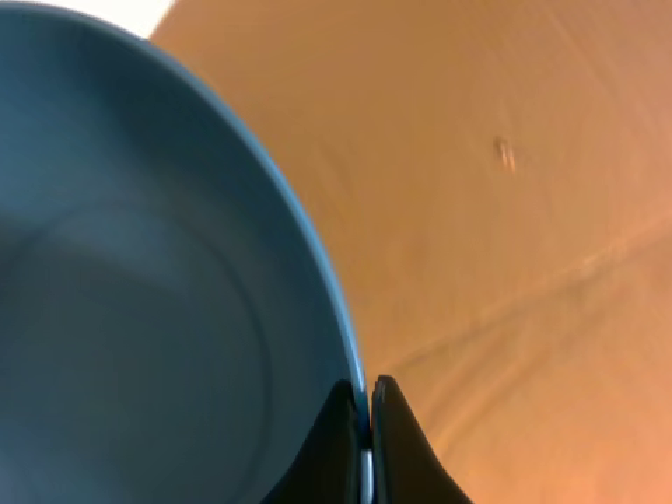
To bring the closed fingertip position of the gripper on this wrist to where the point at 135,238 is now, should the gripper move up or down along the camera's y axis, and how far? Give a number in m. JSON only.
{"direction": "up", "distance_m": 0.039}

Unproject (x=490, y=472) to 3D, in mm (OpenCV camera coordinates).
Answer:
(150, 213, 432)

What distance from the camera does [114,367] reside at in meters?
0.159

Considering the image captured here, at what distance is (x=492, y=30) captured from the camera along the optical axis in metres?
0.324

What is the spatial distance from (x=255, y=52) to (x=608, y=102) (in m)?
0.285

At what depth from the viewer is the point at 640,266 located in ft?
1.089

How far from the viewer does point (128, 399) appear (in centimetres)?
15.7

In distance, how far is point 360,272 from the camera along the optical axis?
418 millimetres

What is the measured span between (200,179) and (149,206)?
23 mm

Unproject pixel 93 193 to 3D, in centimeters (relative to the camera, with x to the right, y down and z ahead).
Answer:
(-8.4, -2.0, 16.0)

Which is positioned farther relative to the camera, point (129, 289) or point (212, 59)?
point (212, 59)

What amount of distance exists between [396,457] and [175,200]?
0.115 m

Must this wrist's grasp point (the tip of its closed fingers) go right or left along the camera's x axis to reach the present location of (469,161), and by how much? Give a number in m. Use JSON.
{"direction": "right", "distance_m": 0.102}

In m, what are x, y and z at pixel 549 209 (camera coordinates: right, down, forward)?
(0.165, -0.033, 0.343)

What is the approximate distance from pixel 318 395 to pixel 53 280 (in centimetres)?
10.8

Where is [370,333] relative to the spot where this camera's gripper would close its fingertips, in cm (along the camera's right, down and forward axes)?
(3.0, 4.4, 33.9)

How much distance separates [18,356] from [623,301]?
1.255 ft

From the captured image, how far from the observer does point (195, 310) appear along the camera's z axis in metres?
0.152

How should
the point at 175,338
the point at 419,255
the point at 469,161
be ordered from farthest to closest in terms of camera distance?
the point at 419,255, the point at 469,161, the point at 175,338

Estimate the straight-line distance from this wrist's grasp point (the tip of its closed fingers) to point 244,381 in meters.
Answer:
0.060

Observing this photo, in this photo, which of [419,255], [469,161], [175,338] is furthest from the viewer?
[419,255]

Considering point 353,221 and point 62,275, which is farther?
point 353,221

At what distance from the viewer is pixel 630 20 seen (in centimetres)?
29.3

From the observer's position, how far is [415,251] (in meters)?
0.393

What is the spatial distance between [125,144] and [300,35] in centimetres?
27.1

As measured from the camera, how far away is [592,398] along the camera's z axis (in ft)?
1.231
